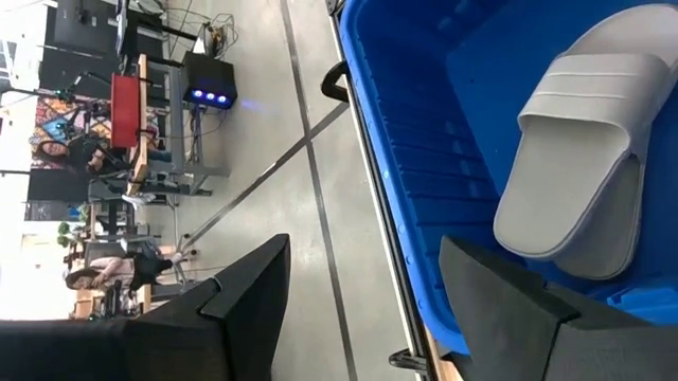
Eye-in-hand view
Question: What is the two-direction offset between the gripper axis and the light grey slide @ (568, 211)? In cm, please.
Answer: Right 20.8cm / down 7.2cm.

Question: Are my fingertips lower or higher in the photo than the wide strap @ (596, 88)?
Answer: Lower.

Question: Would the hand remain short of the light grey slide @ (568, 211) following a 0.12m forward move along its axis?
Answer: Yes.

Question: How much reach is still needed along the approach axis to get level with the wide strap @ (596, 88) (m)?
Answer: Approx. 0.226m.

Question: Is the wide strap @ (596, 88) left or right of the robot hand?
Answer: Right.

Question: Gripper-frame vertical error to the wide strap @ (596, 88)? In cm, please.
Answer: Up 4.0cm.

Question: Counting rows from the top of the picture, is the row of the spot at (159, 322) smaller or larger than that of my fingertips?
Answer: Larger.

